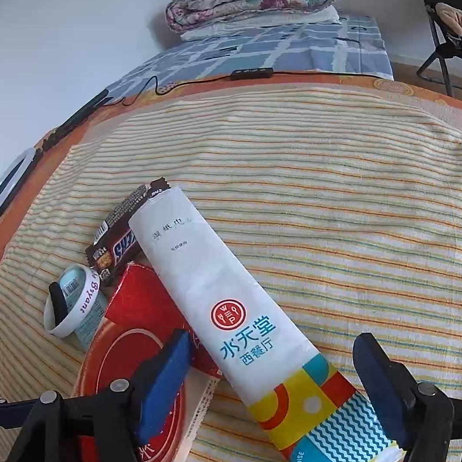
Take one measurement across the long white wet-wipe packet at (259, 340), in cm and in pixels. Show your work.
Real span ~ 3.6 cm
Edges: (221, 370), (289, 317)
Span in the image = sqrt((289 - 221)**2 + (370 - 317)**2) = 86 px
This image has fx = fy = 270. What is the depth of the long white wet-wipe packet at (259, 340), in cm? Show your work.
Distance = focal length * real span / span in the image = 270 * 3.6 / 86 = 11.3 cm
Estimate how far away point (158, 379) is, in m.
0.078
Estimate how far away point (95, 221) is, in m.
0.207
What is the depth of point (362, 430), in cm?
8.5
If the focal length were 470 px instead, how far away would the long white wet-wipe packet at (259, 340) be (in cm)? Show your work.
Distance = focal length * real span / span in the image = 470 * 3.6 / 86 = 19.7 cm
